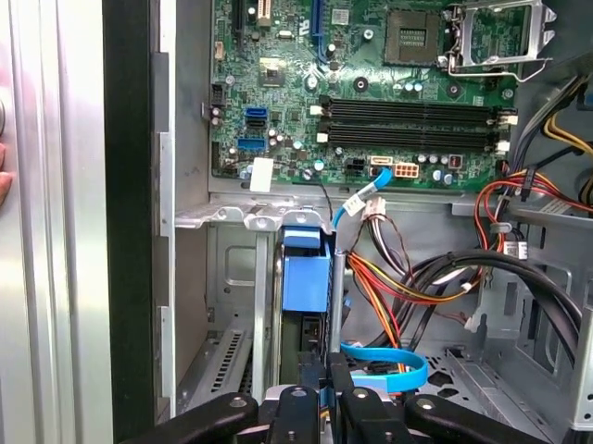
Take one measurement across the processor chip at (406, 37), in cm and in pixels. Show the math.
Physical size: about 4.1 cm
Edges: (386, 37), (437, 39)
Size in pixels = sqrt((437 - 386)^2 + (39 - 37)^2) = 51 px
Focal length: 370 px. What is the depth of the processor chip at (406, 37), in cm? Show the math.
Distance = focal length * physical size / size in pixels = 370 * 4.1 / 51 = 29.7 cm
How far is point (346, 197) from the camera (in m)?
0.323
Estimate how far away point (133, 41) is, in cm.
14.5
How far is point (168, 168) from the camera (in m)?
0.159
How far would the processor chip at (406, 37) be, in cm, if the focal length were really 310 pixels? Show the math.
Distance = focal length * physical size / size in pixels = 310 * 4.1 / 51 = 24.9 cm
